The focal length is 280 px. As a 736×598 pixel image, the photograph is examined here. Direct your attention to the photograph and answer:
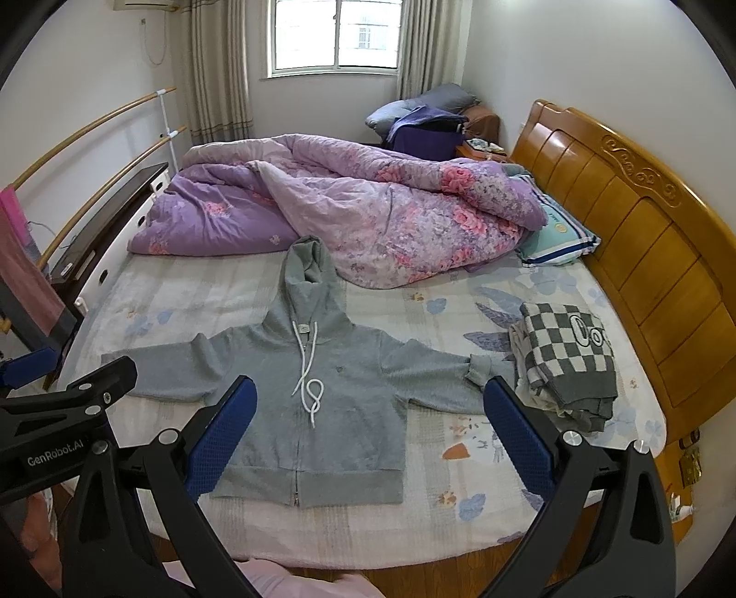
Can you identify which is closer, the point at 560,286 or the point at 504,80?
the point at 560,286

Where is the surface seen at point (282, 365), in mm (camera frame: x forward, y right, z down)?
(673, -215, 158)

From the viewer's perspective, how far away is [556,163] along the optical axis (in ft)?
3.789

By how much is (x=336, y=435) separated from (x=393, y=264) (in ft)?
1.653

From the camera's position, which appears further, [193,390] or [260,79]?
[260,79]

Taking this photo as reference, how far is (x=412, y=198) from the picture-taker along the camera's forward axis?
36.76 inches

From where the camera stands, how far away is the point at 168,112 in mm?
1922

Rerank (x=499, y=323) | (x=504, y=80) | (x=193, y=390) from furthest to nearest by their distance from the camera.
(x=504, y=80), (x=499, y=323), (x=193, y=390)

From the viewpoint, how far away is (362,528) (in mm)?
437

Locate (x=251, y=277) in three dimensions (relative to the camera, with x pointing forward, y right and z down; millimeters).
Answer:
(853, -374, -79)

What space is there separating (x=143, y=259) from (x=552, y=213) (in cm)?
179.5

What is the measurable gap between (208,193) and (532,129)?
1864 millimetres

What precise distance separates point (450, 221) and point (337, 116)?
2738 mm

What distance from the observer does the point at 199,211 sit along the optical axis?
945 millimetres

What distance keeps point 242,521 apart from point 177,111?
363.1 centimetres

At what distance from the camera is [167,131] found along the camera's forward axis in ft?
6.069

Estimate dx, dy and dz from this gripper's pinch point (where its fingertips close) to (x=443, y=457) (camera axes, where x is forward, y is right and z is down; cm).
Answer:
(41.1, 16.2, 30.3)

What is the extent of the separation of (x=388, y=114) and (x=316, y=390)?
2.514 meters

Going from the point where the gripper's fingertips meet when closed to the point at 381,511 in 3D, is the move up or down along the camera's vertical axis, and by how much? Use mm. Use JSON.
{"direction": "down", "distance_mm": 388}

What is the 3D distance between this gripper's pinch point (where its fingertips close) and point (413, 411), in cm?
54.0

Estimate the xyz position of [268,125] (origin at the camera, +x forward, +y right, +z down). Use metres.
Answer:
(2.730, -1.178, -2.083)

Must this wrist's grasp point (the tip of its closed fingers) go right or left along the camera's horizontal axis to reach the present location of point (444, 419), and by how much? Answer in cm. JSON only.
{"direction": "right", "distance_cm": 17.5}

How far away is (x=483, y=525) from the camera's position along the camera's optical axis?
0.428m

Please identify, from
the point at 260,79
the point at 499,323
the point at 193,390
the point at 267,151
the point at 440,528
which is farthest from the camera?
the point at 260,79

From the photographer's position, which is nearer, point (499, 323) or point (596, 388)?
point (596, 388)

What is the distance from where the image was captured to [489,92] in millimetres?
1980

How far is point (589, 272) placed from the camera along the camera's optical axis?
0.959 meters
